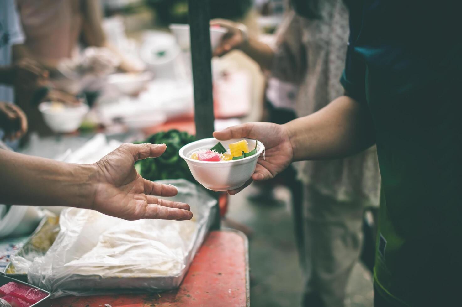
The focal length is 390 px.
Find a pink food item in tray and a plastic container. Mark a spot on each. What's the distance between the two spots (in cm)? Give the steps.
Pink food item in tray: pixel (29, 294), depth ≈ 61.0 cm
Plastic container: pixel (221, 168), depth ≈ 59.2 cm
Difference across the image ≈ 36.2 cm
Depth difference = 61.0 - 59.2 = 1.8 cm
Distance = sqrt(difference across the image^2 + depth difference^2) = sqrt(36.2^2 + 1.8^2) = 36.2 cm
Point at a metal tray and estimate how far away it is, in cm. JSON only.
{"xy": [137, 280], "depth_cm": 65.2}
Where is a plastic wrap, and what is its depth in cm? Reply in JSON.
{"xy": [123, 250], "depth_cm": 68.0}
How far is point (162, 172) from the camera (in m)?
0.842
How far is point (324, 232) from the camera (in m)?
1.111
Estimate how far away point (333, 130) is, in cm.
71.8
